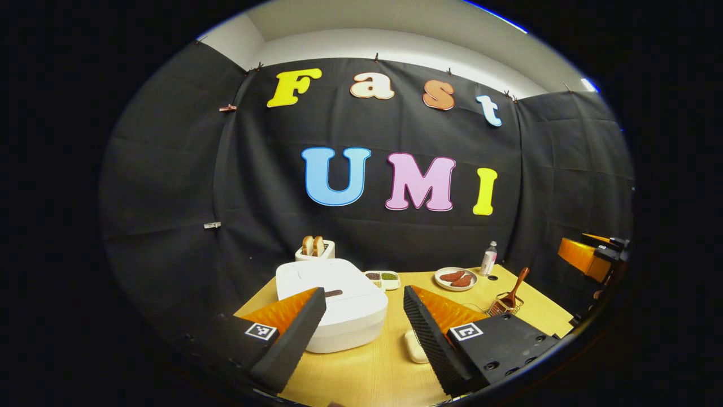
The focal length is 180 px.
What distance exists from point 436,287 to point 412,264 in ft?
0.788

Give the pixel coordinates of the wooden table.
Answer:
(361,379)

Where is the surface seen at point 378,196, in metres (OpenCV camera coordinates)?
(0.077, -0.060, 0.857)

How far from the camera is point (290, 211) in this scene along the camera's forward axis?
84.1cm

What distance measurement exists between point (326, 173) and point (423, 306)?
80.9 centimetres

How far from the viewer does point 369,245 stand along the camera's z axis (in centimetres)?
87.4

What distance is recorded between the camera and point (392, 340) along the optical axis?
1.206 feet

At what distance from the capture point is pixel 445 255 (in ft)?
2.913

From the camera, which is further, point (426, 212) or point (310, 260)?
point (426, 212)

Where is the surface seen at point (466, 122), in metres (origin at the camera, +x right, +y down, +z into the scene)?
(0.602, -0.554, 0.808)

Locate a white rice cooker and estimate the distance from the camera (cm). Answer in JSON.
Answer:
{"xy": [339, 308], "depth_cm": 30.9}

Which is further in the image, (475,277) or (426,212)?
(426,212)

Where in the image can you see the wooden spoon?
[515,287]

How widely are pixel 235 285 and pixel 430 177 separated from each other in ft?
4.167

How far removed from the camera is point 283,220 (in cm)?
83.0

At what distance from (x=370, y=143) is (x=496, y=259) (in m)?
1.129

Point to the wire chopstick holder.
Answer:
(504, 307)

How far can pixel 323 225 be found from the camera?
0.859m

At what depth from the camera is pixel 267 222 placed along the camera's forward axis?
2.743ft

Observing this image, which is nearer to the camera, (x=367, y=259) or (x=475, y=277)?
(x=475, y=277)

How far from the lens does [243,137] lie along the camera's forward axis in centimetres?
75.6
